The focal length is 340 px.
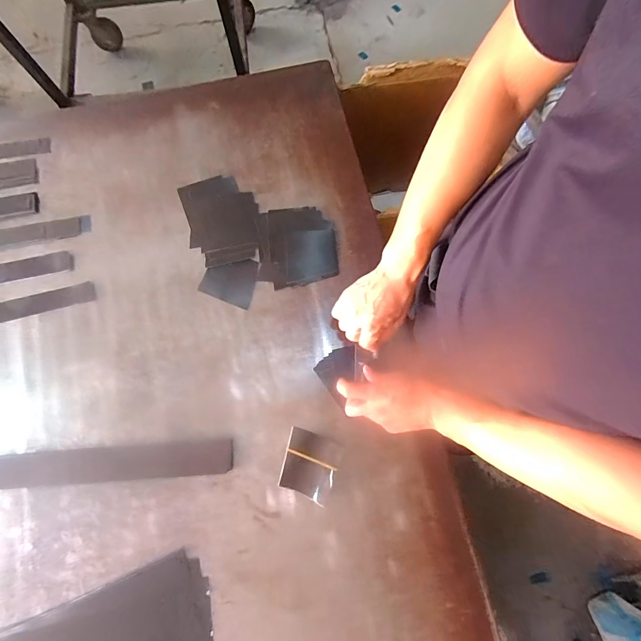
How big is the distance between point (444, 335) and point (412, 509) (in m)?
0.291

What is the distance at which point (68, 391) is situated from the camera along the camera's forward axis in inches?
22.34

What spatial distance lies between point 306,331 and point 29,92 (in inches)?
87.37

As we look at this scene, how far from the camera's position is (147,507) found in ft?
1.738

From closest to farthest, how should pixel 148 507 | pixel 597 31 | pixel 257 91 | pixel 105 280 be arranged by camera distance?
1. pixel 597 31
2. pixel 148 507
3. pixel 105 280
4. pixel 257 91

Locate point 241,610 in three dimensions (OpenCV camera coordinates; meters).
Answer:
(-0.116, 0.426, 0.493)

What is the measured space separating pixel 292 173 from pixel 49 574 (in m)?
0.768

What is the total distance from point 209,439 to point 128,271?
0.335 metres

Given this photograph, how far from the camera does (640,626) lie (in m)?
1.035

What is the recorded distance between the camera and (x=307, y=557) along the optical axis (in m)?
0.514

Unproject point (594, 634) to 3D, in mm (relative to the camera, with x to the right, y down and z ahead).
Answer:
(942, 1082, 1159)

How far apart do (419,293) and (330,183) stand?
1.043 feet

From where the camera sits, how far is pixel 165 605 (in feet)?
1.618

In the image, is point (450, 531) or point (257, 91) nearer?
point (450, 531)

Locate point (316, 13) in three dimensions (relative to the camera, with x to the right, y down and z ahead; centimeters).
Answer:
(-1.8, -155.9, 170.9)

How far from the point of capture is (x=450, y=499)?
1.744 ft

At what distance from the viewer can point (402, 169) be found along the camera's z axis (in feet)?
4.452

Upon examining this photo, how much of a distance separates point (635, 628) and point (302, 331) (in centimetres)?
144.2

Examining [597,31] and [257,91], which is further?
[257,91]

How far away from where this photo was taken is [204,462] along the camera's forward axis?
541 mm

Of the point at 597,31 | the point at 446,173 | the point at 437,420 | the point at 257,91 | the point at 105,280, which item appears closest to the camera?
the point at 597,31

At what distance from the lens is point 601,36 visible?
0.701ft

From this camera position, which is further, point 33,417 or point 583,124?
point 33,417
